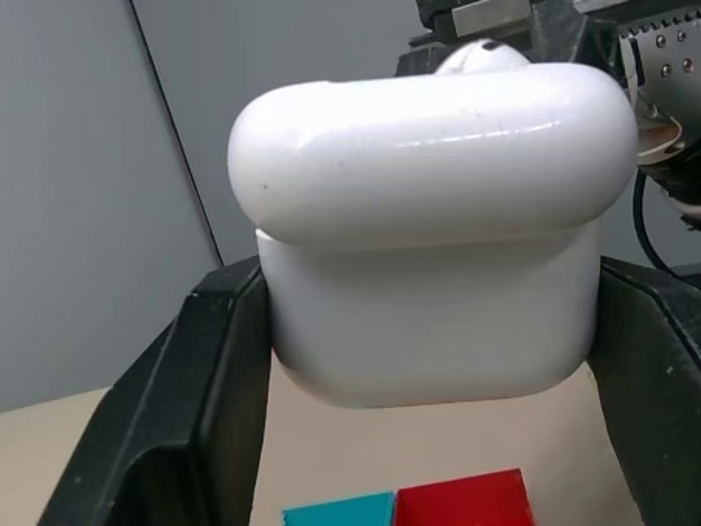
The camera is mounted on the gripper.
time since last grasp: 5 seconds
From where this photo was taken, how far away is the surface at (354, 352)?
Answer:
roughly 0.091 meters
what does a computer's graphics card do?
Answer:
it handles drawing the images and video that show up on the screen.
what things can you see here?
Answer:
a rounded white case in a black gripper, a red block, a teal block and some robot parts
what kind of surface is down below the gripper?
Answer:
it's a plain, light beige surface, like a tabletop.
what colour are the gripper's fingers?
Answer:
black
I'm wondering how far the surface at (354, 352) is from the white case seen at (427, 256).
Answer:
roughly 0.019 meters
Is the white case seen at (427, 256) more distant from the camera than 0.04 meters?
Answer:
yes
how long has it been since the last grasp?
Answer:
it's been 5 seconds since the last grasp.
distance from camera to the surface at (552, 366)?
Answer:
roughly 0.090 meters
